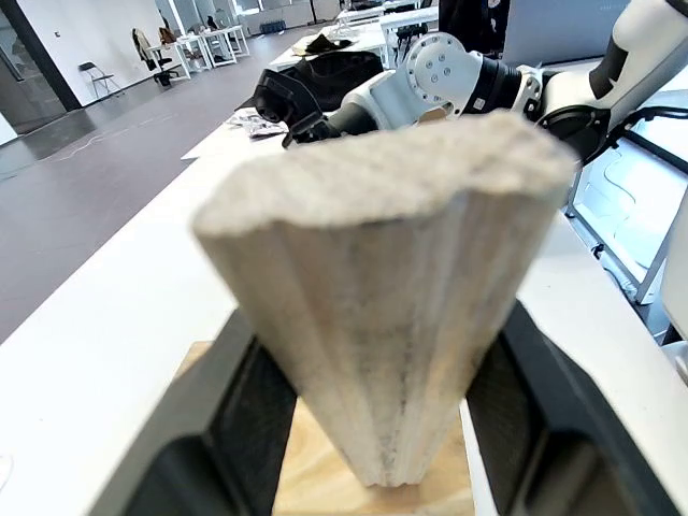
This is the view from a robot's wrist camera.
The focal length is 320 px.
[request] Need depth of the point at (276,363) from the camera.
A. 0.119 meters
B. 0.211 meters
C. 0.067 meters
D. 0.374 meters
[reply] C. 0.067 meters
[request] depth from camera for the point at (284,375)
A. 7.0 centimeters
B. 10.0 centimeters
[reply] A. 7.0 centimeters
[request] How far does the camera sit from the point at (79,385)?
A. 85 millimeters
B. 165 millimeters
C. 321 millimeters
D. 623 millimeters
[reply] C. 321 millimeters
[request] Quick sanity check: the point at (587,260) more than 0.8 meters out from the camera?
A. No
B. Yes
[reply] A. No
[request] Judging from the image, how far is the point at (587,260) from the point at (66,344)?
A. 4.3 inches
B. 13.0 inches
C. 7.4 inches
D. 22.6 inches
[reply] D. 22.6 inches
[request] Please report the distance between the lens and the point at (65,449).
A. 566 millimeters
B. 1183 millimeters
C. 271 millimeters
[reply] C. 271 millimeters
